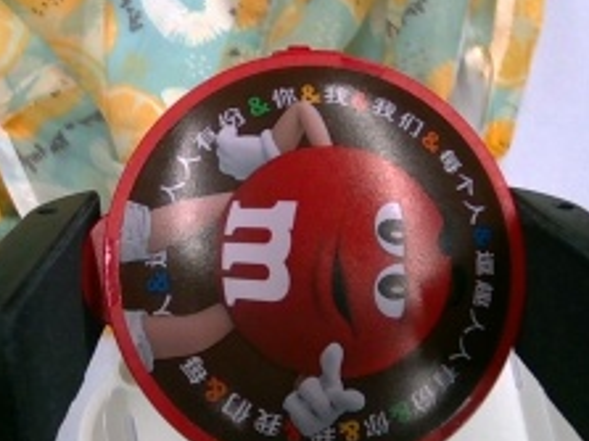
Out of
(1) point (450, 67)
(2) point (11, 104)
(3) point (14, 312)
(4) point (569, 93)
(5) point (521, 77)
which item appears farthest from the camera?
(4) point (569, 93)

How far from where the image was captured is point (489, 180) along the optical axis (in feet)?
0.283

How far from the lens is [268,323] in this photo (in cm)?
8.2

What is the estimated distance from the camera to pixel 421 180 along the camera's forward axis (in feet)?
0.276

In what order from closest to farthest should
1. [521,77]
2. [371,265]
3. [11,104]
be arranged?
[371,265] → [11,104] → [521,77]

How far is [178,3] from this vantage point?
243 millimetres

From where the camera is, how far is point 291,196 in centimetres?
8.2

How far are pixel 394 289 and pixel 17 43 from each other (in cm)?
15.9

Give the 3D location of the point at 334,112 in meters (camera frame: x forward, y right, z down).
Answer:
(0.082, 0.006, -0.015)

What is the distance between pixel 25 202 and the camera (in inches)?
6.85

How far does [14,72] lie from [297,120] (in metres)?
0.138

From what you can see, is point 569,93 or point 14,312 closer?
point 14,312

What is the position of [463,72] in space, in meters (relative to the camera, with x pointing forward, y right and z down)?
(0.260, 0.075, -0.067)

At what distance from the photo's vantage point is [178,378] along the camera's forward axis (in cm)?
8.1

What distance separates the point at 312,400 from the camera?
8.4 centimetres

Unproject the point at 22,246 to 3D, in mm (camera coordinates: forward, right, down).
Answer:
(76, -37, 4)

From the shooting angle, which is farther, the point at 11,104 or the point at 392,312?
the point at 11,104

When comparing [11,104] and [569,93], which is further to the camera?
[569,93]

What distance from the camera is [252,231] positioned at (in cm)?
8.1
